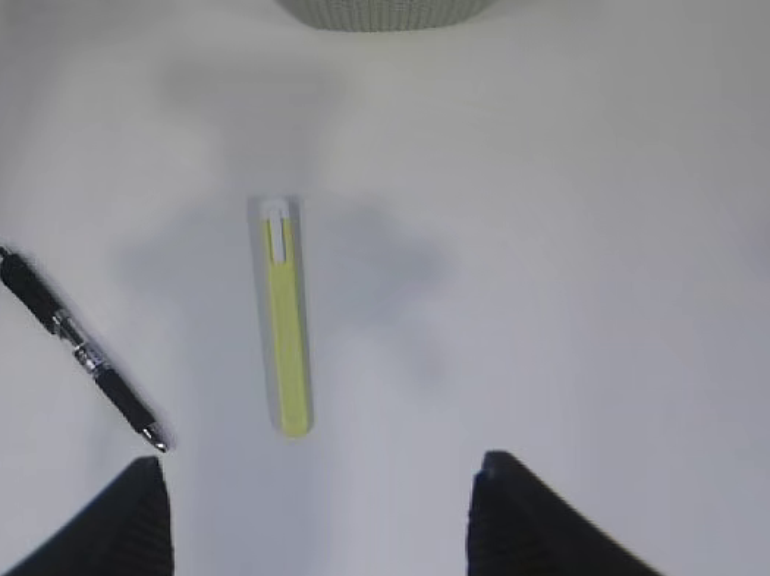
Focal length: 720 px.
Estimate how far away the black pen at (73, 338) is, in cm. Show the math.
True size ≈ 13.9 cm
Endpoints: (0, 256), (165, 440)
Size in pixels = √((165 - 0)² + (440 - 256)²) = 247 px
Distance = focal length × true size / size in pixels = 720 × 13.9 / 247 = 40.5 cm
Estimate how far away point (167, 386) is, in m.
0.392
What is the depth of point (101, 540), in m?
0.089
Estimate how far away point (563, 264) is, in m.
0.384
